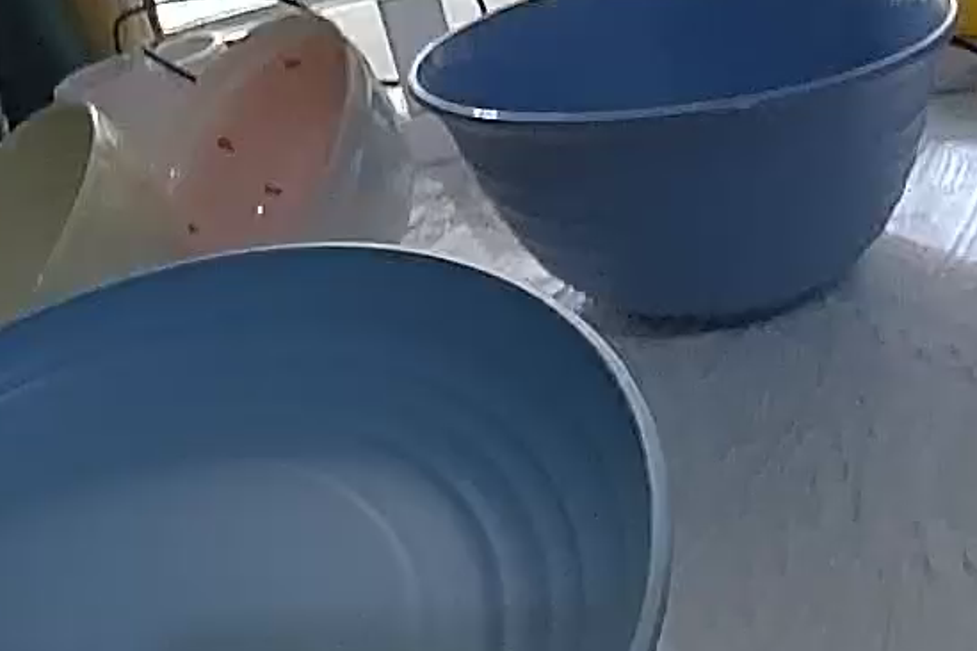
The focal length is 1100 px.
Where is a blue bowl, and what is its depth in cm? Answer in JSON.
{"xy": [693, 141], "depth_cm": 24.7}
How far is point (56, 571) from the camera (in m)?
0.181
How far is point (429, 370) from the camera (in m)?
0.181
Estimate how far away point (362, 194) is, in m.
0.333
